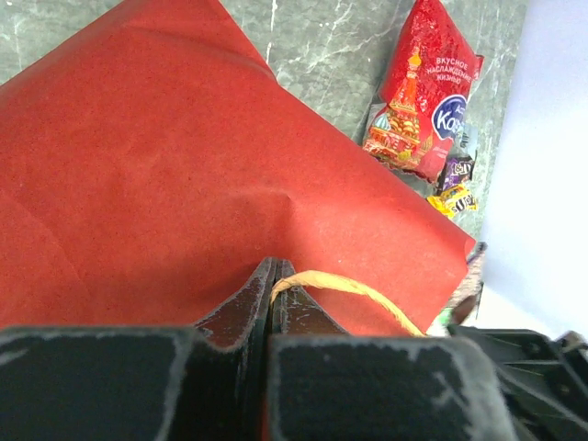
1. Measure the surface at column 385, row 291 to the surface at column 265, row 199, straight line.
Roughly 6.7 cm
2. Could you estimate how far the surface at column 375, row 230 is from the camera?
Roughly 15.8 cm
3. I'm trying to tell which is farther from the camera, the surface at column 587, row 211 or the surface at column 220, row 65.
The surface at column 587, row 211
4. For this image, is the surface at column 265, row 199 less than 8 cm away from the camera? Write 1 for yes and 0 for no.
0
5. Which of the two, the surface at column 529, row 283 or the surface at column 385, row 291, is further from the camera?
The surface at column 529, row 283
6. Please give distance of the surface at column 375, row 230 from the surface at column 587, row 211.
Roughly 75.3 cm
